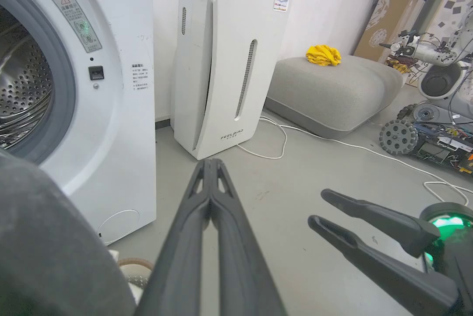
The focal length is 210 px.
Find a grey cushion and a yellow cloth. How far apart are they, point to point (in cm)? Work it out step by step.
Grey cushion: pixel (330, 97), depth ≈ 113.6 cm
Yellow cloth: pixel (322, 55), depth ≈ 124.5 cm
Difference across the image ≈ 27.8 cm
Depth difference = 124.5 - 113.6 = 10.9 cm
Straight-line distance = sqrt(difference across the image^2 + depth difference^2) = sqrt(27.8^2 + 10.9^2) = 29.9 cm
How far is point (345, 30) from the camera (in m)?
1.79
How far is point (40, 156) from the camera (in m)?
0.36
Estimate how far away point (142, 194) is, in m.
0.56
